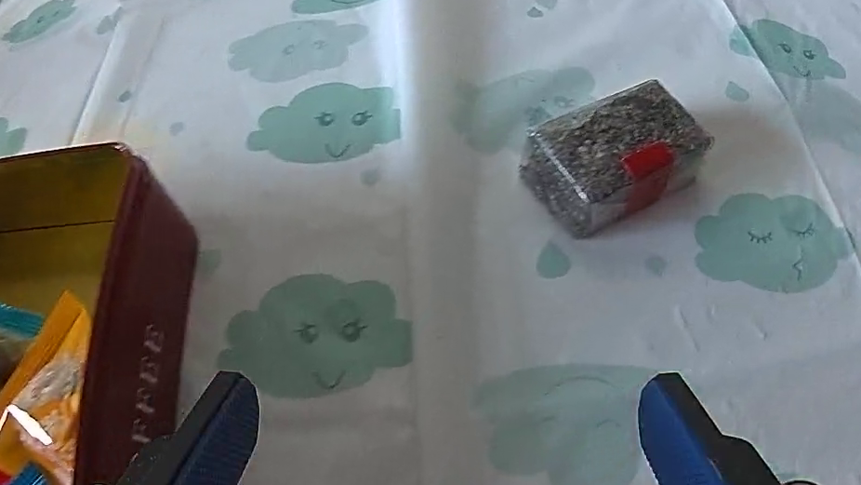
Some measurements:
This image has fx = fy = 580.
Width-wise, the dark seeded bar comes in at 4.0 cm.
Judging by eye, the dark seeded bar is 18.1 cm from the camera.
